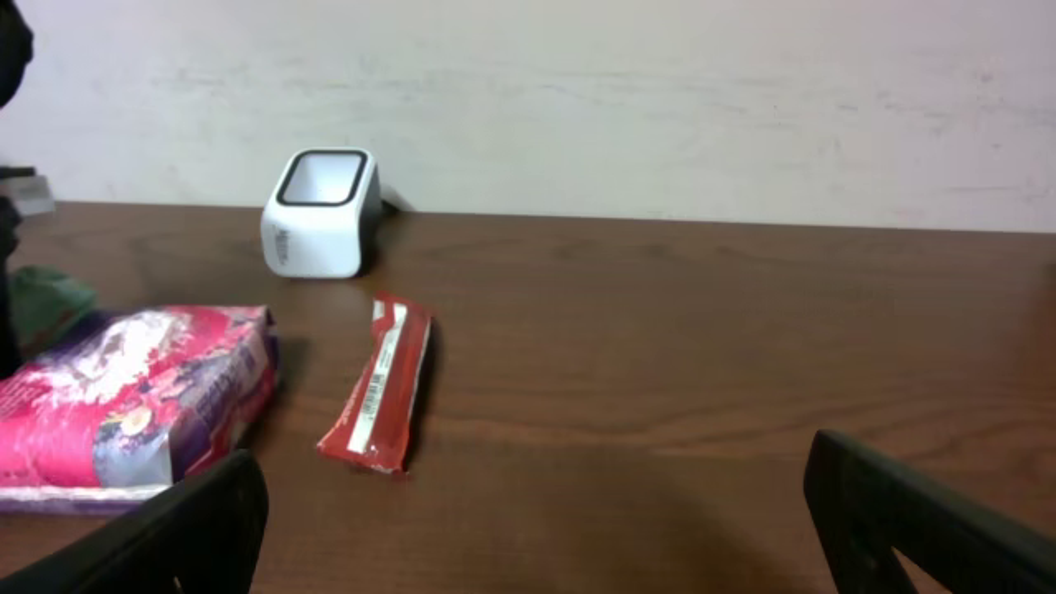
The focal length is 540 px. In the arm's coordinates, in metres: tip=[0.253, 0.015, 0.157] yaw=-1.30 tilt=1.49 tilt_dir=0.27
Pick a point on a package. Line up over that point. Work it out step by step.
Package: at (368, 438)
Where the gripper would land: below the image
Offset right in the image ~ -0.084 m
Offset up in the image ~ 0.148 m
Image right, in the arm's axes = (cos(yaw), sin(yaw)) = (cos(-1.30), sin(-1.30)) = (0.267, -0.964)
Image up, in the arm's axes = (-sin(yaw), cos(yaw)) = (0.964, 0.267)
Move = offset right * image right + offset up * image up = -0.084 * (0.267, -0.964) + 0.148 * (0.964, 0.267) = (0.120, 0.120) m
Target = tip + move = (0.253, 0.015) + (0.120, 0.120) = (0.373, 0.135) m
Distance to move = sqrt(0.120**2 + 0.120**2) = 0.170 m
Lined up already (within 0.02 m)? 0.170 >= 0.02, so no
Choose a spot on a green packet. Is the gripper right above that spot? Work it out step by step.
Green packet: at (53, 299)
Where the gripper would land: below the image
Offset right in the image ~ -0.299 m
Offset up in the image ~ 0.222 m
Image right, in the arm's axes = (cos(yaw), sin(yaw)) = (cos(-1.30), sin(-1.30)) = (0.267, -0.964)
Image up, in the arm's axes = (-sin(yaw), cos(yaw)) = (0.964, 0.267)
Move = offset right * image right + offset up * image up = -0.299 * (0.267, -0.964) + 0.222 * (0.964, 0.267) = (0.134, 0.348) m
Target = tip + move = (0.253, 0.015) + (0.134, 0.348) = (0.387, 0.363) m
Distance to move = sqrt(0.134**2 + 0.348**2) = 0.373 m
Lined up (within 0.02 m)? 0.373 >= 0.02, so no
